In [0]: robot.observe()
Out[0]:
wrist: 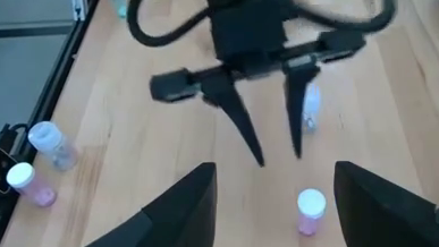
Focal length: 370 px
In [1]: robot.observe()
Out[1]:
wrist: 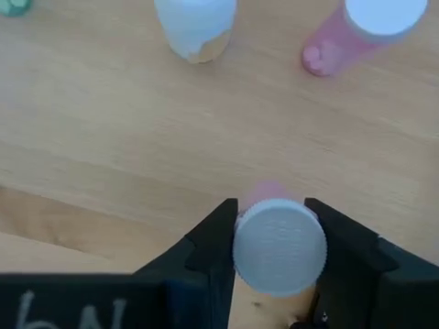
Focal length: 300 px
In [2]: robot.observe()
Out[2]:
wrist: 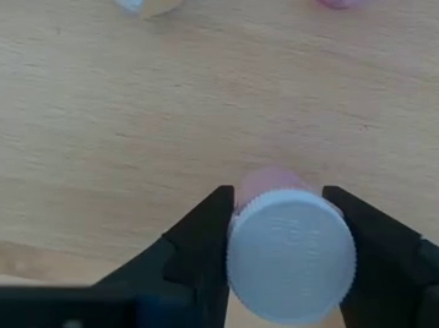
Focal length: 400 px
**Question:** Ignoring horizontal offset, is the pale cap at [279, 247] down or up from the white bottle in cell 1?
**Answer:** down

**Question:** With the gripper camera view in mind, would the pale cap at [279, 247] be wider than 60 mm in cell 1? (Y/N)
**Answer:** N

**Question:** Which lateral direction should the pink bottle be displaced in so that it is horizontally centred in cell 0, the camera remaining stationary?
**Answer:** right

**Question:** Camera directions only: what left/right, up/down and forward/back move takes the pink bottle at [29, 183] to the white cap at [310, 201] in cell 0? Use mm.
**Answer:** 294 mm right, then 6 mm down, then 47 mm back

